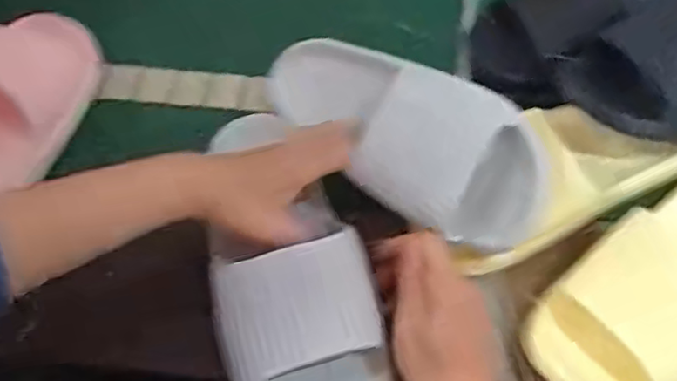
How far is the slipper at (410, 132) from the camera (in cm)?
48.6
